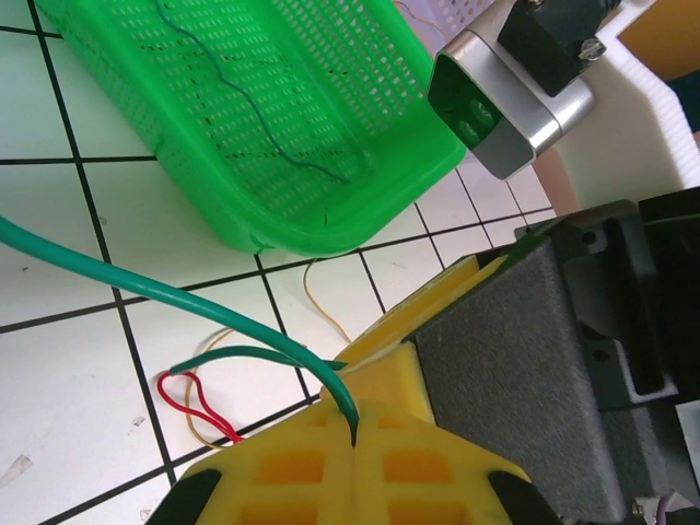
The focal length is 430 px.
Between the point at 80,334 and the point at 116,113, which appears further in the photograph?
the point at 116,113

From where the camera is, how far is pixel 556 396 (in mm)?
89

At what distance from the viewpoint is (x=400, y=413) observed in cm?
8.3

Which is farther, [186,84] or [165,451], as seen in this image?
[186,84]

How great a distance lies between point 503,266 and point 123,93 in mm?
284

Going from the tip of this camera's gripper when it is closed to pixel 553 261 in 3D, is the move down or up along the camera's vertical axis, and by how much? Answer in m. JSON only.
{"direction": "up", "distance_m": 0.035}

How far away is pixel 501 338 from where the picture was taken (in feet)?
0.297

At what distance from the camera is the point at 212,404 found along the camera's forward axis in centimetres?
27.1

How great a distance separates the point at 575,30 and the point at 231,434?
26.4 centimetres

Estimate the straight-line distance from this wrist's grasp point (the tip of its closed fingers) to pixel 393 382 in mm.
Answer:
12

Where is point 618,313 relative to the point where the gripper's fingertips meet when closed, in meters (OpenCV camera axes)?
(0.061, -0.023, 0.005)

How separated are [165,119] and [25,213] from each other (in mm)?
112

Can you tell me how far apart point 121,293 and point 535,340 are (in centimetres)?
24.9

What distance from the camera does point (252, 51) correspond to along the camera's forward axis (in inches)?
15.71

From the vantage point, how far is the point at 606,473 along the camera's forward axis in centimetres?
8.9

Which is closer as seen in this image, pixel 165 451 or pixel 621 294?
pixel 621 294

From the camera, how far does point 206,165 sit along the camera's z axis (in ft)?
0.715

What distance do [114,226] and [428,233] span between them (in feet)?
0.963

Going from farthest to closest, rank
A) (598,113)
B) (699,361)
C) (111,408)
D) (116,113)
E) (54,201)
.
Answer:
(116,113) → (54,201) → (111,408) → (598,113) → (699,361)

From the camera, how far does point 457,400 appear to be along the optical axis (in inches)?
3.57

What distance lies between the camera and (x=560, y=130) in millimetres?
120

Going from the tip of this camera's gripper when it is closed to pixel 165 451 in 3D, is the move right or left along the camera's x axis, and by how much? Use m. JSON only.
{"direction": "left", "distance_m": 0.106}

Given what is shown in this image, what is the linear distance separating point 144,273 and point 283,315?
3.93 inches

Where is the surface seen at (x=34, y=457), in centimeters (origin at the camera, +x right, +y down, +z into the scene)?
(-15.7, 9.6, 21.4)

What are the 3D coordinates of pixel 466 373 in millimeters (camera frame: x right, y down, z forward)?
(25, 23, 91)

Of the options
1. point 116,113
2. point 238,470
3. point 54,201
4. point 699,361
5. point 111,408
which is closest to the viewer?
point 238,470

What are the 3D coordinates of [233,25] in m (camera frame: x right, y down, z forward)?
(-0.106, -0.222, 0.398)
